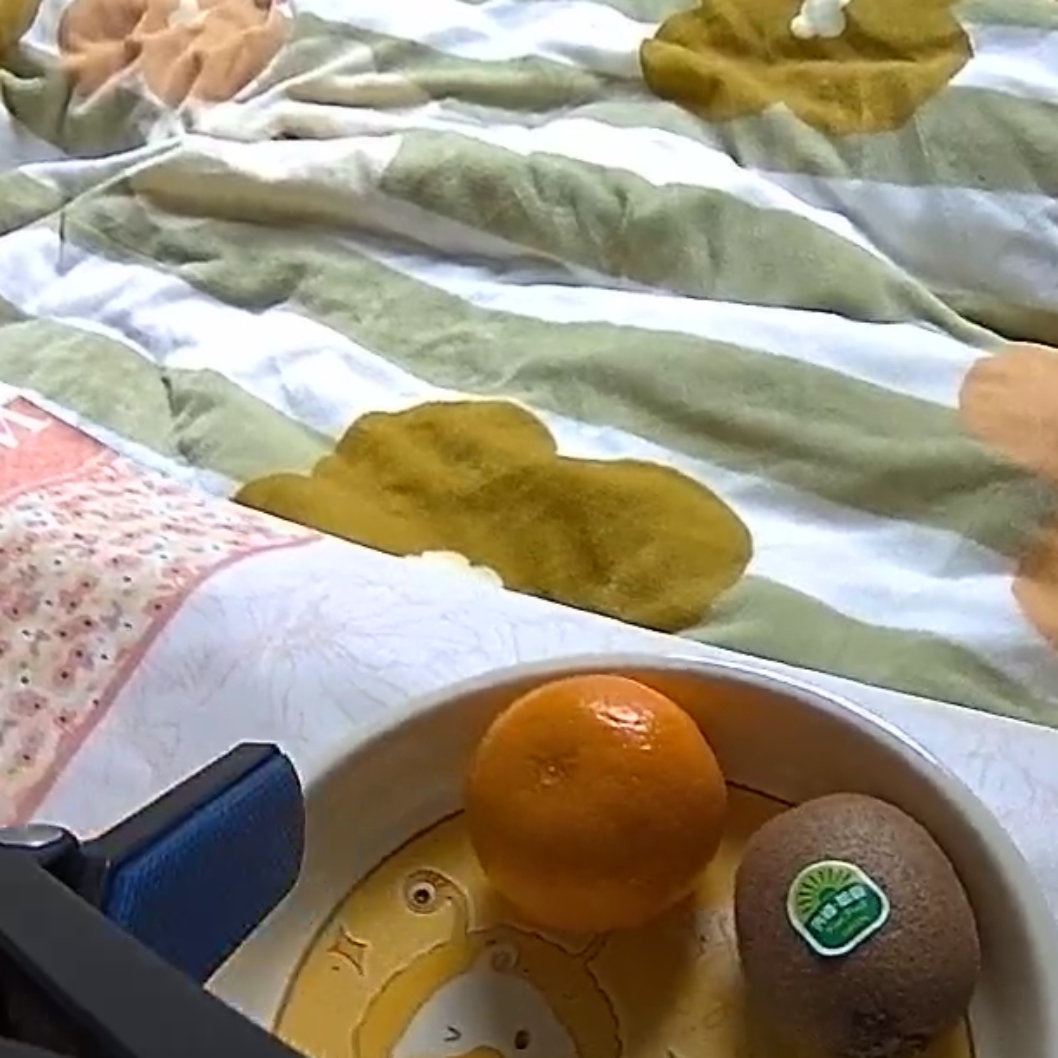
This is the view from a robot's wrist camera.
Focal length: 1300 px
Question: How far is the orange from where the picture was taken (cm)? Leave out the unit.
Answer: 27.0

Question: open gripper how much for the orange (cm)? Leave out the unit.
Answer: 5.7

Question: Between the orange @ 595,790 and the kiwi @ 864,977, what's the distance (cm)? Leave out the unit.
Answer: 7.0

